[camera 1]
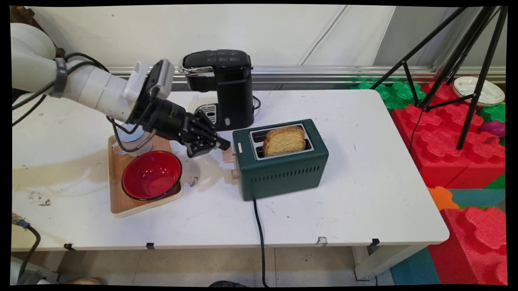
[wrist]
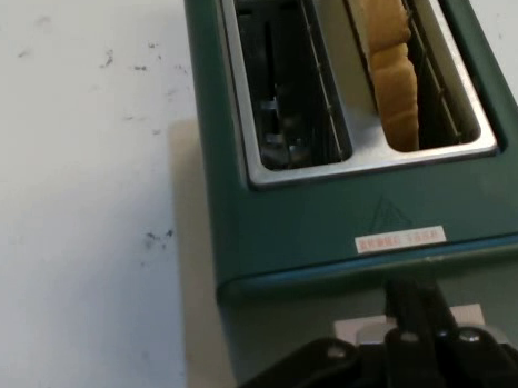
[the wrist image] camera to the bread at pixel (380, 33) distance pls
Roughly 24.0 cm

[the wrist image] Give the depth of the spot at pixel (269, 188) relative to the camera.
Roughly 24.6 cm

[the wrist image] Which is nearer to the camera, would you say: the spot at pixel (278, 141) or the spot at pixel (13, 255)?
The spot at pixel (278, 141)

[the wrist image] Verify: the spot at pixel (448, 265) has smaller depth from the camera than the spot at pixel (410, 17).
Yes

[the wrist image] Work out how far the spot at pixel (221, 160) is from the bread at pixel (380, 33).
Roughly 7.5 cm

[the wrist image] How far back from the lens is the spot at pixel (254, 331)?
Roughly 24.1 cm

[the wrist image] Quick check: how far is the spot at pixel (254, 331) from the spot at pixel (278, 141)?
Roughly 15.3 cm

